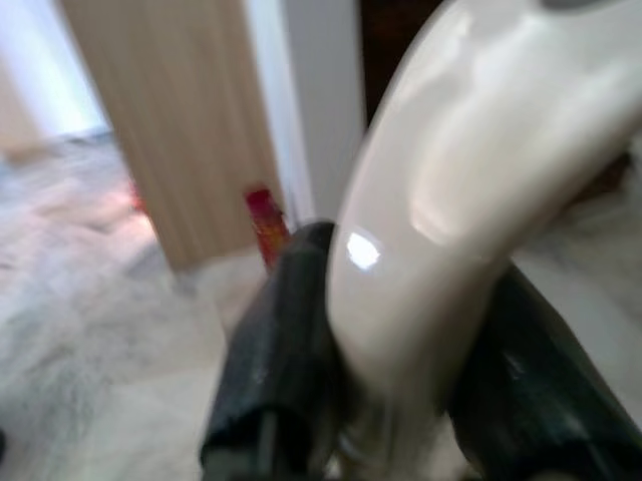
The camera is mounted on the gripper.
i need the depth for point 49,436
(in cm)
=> 96.4 cm
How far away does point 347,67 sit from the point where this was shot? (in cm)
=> 84.0 cm
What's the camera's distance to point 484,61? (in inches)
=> 2.6 in
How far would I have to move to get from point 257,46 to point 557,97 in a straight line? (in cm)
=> 114.0 cm
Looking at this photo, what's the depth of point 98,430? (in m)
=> 0.957 m
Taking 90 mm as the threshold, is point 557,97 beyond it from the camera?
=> no
